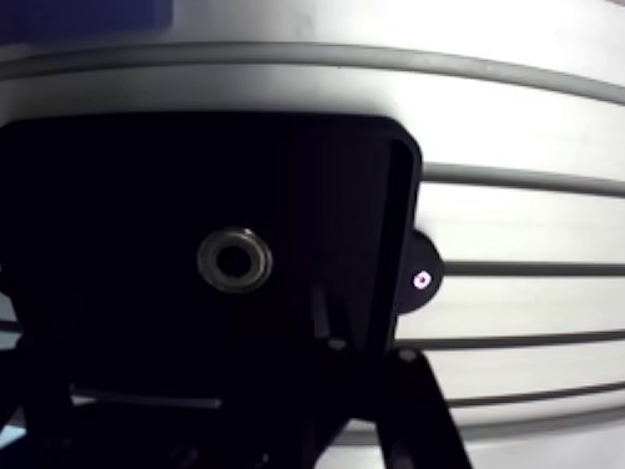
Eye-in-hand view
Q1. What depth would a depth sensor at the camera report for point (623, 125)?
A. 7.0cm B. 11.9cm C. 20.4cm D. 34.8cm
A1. C

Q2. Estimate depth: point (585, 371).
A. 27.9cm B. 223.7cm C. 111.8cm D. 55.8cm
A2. A

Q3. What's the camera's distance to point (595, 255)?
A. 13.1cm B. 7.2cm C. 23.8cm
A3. C

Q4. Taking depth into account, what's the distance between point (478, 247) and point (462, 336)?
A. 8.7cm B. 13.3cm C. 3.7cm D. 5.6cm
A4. D

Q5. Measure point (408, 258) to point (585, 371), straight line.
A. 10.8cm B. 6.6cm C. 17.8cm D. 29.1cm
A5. C

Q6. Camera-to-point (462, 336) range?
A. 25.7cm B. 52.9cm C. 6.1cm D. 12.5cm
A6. A

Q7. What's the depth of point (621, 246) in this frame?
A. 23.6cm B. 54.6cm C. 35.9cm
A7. A

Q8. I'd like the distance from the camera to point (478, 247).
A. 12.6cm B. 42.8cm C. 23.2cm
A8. C

